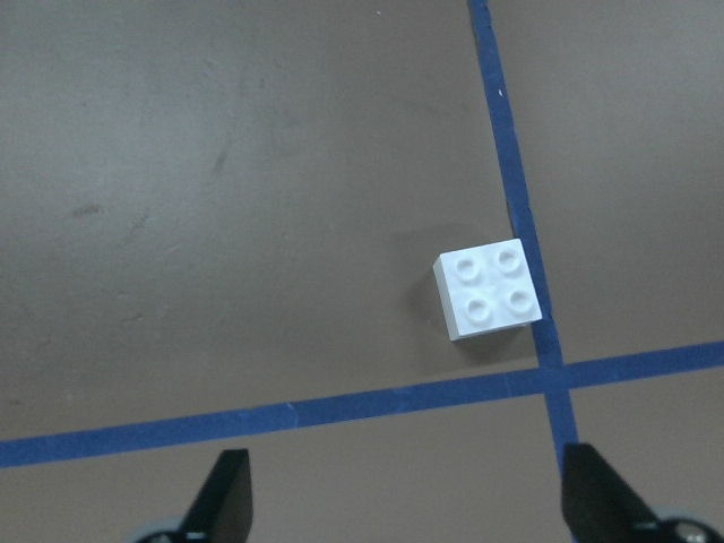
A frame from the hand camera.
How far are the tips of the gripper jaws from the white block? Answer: roughly 0.070 m
